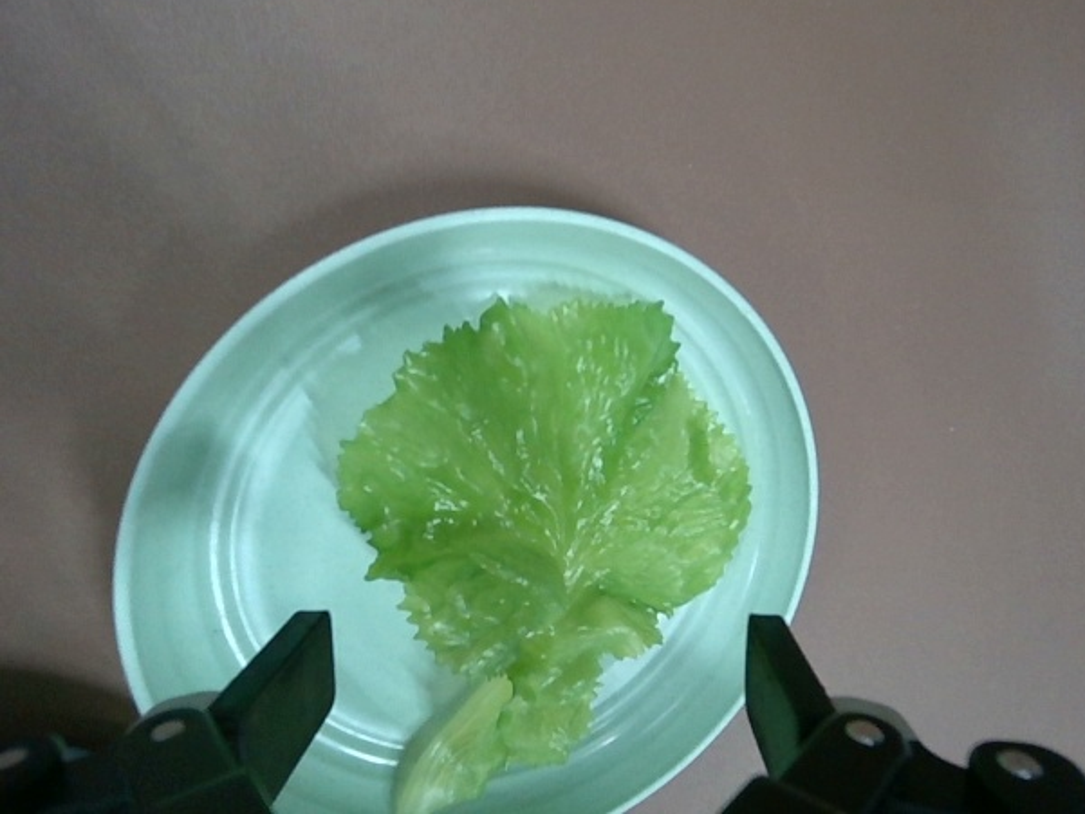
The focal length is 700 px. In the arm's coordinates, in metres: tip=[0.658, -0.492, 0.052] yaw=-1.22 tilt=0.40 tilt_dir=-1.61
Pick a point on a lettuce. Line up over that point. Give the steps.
Lettuce: pixel (540, 527)
Where the gripper would land: (492, 570)
Gap right in the image: about 0.015 m
Gap up in the image: about 0.010 m
Image right, in the arm's axes = (cos(yaw), sin(yaw)) = (cos(-1.22), sin(-1.22)) = (0.344, -0.939)
Image up, in the arm's axes = (-sin(yaw), cos(yaw)) = (0.939, 0.344)
Move = gap right * image right + gap up * image up = 0.015 * (0.344, -0.939) + 0.010 * (0.939, 0.344) = (0.015, -0.011) m
New position = tip + move = (0.658, -0.492) + (0.015, -0.011) = (0.673, -0.503) m
Distance to move = sqrt(0.015^2 + (-0.011)^2) = 0.019 m
Lined up already (within 0.02 m)? 0.019 < 0.02, so yes
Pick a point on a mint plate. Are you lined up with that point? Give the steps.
Mint plate: pixel (201, 490)
Where the gripper would land: (492, 570)
Gap right in the image: about -0.072 m
Gap up in the image: about 0.036 m
Image right, in the arm's axes = (cos(yaw), sin(yaw)) = (cos(-1.22), sin(-1.22)) = (0.344, -0.939)
Image up, in the arm's axes = (-sin(yaw), cos(yaw)) = (0.939, 0.344)
Move = gap right * image right + gap up * image up = -0.072 * (0.344, -0.939) + 0.036 * (0.939, 0.344) = (0.009, 0.080) m
New position = tip + move = (0.658, -0.492) + (0.009, 0.080) = (0.667, -0.412) m
Distance to move = sqrt(0.009^2 + 0.080^2) = 0.081 m
Lined up (within 0.02 m)? 0.081 >= 0.02, so no
